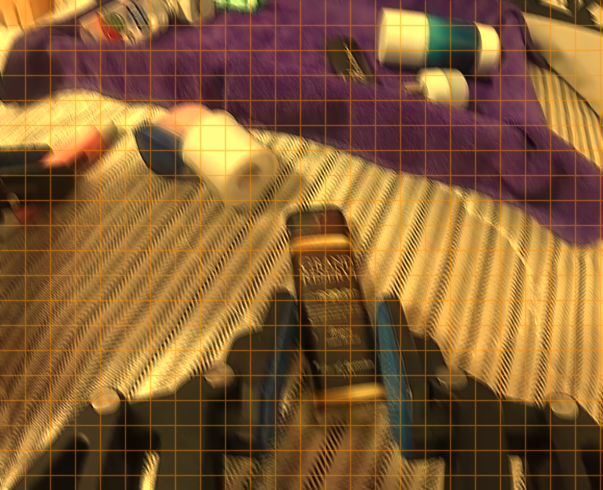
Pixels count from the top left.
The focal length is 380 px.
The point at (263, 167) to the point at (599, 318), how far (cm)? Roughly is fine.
16
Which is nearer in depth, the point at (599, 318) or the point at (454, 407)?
point at (454, 407)
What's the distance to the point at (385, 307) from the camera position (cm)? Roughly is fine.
11
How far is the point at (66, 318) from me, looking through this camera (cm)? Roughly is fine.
12
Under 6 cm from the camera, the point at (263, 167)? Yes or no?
No
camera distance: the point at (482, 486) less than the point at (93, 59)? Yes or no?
Yes
